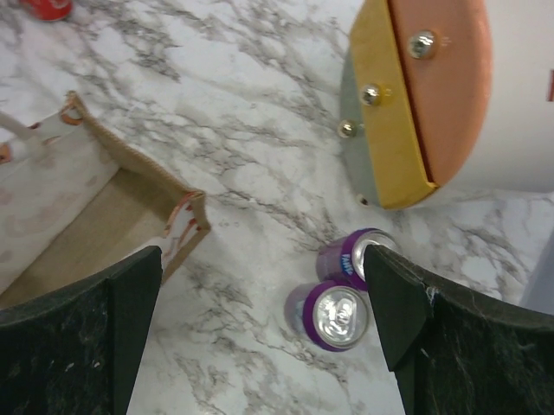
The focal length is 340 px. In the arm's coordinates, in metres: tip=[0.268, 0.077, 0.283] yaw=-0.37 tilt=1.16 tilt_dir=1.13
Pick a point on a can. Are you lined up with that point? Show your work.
Can: at (327, 311)
Where the gripper would land if lowered vertically: (230, 285)
Error right in the picture ≈ 0.080 m
Error up in the picture ≈ -0.029 m
Picture right, in the arm's axes = (cos(yaw), sin(yaw)) = (cos(-0.37), sin(-0.37)) = (0.932, -0.362)
Picture up, in the arm's axes = (-sin(yaw), cos(yaw)) = (0.362, 0.932)
Move = error right × picture right + error up × picture up = 0.080 × (0.932, -0.362) + (-0.029) × (0.362, 0.932) = (0.064, -0.056) m
Goal = tip + move = (0.268, 0.077) + (0.064, -0.056) = (0.332, 0.021) m
Distance to move = √(0.064² + (-0.056)²) = 0.085 m
Lined up (within 0.02 m)? 0.085 ≥ 0.02, so no
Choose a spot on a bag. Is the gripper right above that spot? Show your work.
Bag: at (85, 201)
Where the gripper would land if lowered vertically: (230, 285)
Error right in the picture ≈ -0.166 m
Error up in the picture ≈ 0.090 m
Picture right, in the arm's axes = (cos(yaw), sin(yaw)) = (cos(-0.37), sin(-0.37)) = (0.932, -0.362)
Picture up, in the arm's axes = (-sin(yaw), cos(yaw)) = (0.362, 0.932)
Move = error right × picture right + error up × picture up = -0.166 × (0.932, -0.362) + 0.090 × (0.362, 0.932) = (-0.122, 0.144) m
Goal = tip + move = (0.268, 0.077) + (-0.122, 0.144) = (0.146, 0.221) m
Distance to move = √((-0.122)² + 0.144²) = 0.189 m
Lined up (within 0.02 m)? 0.189 ≥ 0.02, so no
